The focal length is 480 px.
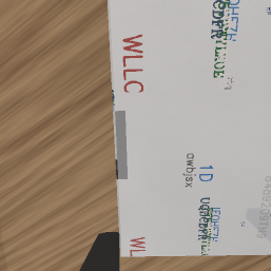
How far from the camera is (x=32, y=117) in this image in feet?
0.79

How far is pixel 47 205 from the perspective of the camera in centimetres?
27.0

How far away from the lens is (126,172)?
0.20m

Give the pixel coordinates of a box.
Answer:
(233, 45)

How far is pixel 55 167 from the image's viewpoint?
0.26m

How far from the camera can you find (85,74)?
228 millimetres

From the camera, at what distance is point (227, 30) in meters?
0.17

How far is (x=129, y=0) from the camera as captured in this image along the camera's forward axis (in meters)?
0.16
